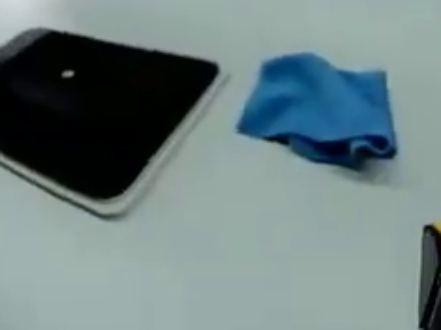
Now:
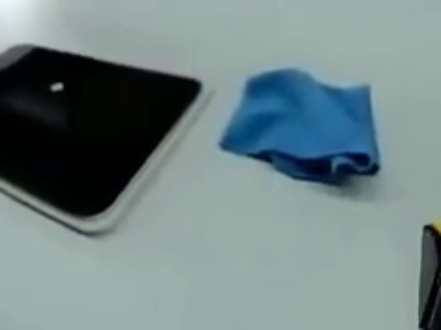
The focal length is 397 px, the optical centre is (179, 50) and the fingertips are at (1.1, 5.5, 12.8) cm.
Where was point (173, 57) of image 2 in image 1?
[189, 40]
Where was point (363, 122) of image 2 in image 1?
[380, 106]
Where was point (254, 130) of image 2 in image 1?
[270, 113]
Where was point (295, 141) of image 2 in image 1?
[312, 124]
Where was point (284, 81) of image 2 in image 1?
[300, 65]
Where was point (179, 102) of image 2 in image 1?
[197, 84]
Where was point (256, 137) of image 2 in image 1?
[272, 121]
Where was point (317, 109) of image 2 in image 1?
[334, 93]
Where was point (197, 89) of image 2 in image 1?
[215, 71]
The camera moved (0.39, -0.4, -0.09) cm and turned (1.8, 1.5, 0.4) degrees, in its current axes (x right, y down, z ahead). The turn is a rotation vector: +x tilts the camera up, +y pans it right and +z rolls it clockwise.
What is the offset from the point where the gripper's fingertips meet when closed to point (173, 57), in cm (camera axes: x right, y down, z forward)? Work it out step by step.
In image 1: (189, 40)
Lens distortion: small
Without the rotation = (189, 40) rotated by (-1.8, -1.5, -0.4) degrees = (179, 52)
Disparity in x = 179 - 173 = 6 px, too small to triangulate
Depth by eye ≈ 37.5 cm
Right of the camera = (x - centre x) * depth / focal length = (173 - 179) * 37.5 / 397 = -0.6 cm
Down from the camera = (y - centre y) * depth / focal length = (57 - 50) * 37.5 / 397 = 0.7 cm
From the fingertips = (right, down, depth) - fingertips = (-0.6, 0.7, 37.5) - (1.1, 5.5, 12.8) = (-1.7, -4.8, 24.7) cm
Between the fingers? no
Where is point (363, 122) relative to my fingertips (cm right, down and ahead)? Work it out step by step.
In image 1: (380, 106)
Lens distortion: too large to triangulate
Depth by eye ≈ 23.2 cm
Right of the camera ≈ 11.7 cm
Down from the camera ≈ 4.6 cm
From the fingertips = (right, down, depth) - fingertips = (11.7, 4.6, 23.2) - (1.1, 5.5, 12.8) = (10.6, -0.9, 10.4) cm
Between the fingers? no
